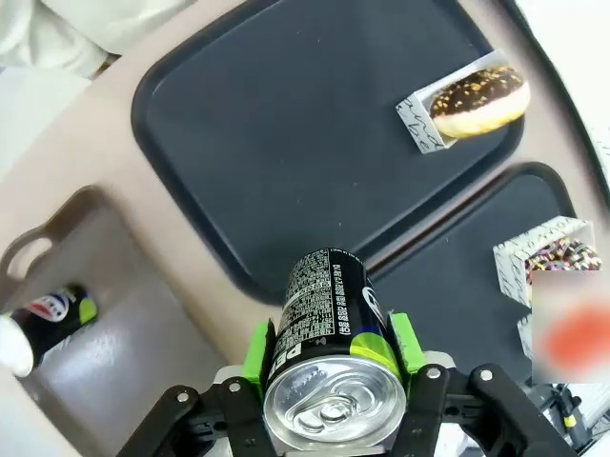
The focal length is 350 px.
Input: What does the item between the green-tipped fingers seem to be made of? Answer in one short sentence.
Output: It seems to be made of metal.
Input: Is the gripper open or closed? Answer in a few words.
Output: Partly open, around a can
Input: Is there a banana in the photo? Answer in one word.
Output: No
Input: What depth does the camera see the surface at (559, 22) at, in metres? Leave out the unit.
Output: 0.250
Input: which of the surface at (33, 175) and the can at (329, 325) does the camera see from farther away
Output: surface at (33, 175)
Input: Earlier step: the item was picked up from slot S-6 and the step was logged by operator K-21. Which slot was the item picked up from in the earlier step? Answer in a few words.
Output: Slot S-6
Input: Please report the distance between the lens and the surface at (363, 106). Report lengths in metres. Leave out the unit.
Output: 0.300
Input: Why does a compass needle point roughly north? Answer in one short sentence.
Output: It lines up with Earth's magnetic field.
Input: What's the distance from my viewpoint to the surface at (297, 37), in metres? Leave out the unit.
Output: 0.290
